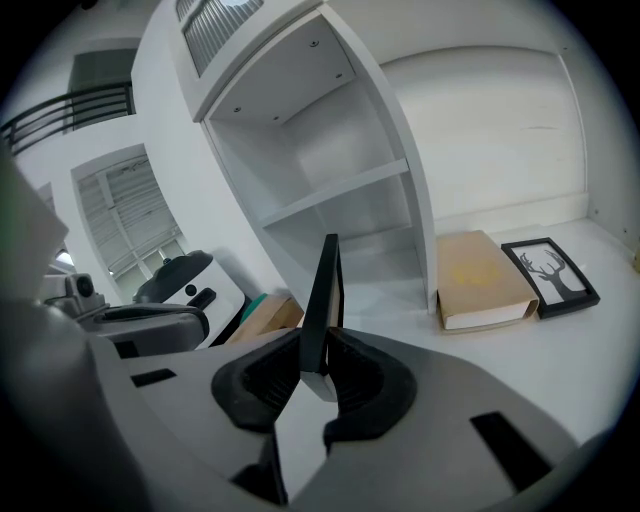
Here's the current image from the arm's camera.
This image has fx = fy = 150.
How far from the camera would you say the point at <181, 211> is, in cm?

about 92.5 cm

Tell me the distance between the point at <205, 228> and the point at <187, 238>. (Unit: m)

about 0.486 m

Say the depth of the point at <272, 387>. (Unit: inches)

about 2.5 in

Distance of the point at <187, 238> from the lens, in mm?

about 1107 mm

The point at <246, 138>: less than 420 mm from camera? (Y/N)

Y

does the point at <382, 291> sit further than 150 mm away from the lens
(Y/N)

Y

